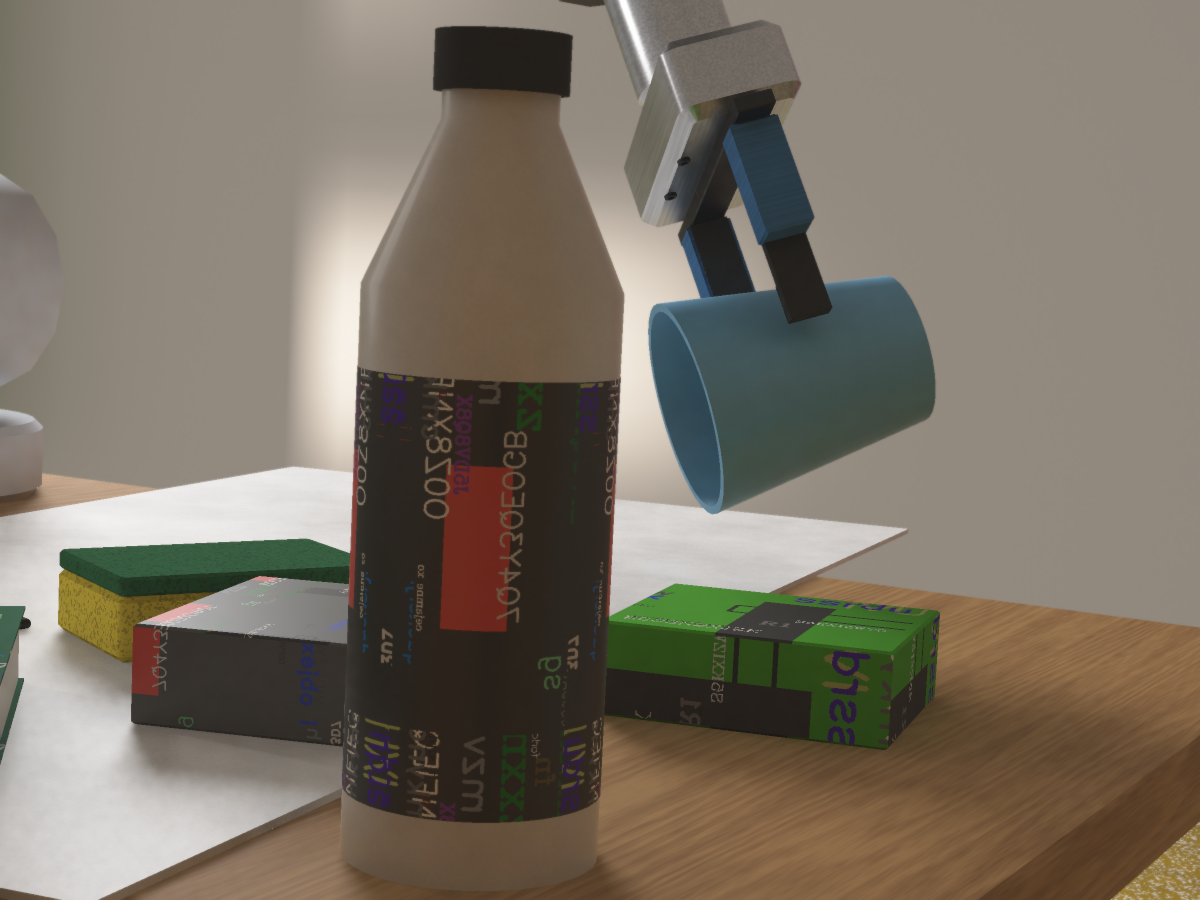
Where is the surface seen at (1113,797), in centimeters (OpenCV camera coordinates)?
(13.4, 9.1, 56.8)

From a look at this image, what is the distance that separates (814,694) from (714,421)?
6.63 inches

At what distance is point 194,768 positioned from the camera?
0.544m

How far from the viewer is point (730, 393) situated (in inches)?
29.96

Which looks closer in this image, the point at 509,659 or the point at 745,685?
the point at 509,659

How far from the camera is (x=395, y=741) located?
0.465 meters

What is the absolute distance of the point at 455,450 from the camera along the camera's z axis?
1.490 feet

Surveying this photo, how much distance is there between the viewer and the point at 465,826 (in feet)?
1.517

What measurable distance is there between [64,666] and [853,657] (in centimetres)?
23.7

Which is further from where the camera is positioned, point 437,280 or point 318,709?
point 318,709

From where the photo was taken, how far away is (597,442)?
1.532ft

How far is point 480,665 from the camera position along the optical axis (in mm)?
459

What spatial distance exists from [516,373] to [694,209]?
0.409 meters

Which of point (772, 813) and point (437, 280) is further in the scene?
point (772, 813)

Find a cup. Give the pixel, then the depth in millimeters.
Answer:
(785,383), 768 millimeters

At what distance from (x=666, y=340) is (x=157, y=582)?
9.44 inches

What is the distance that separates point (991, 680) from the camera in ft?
2.329

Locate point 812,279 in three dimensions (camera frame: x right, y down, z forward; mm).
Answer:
(75, -60, 768)
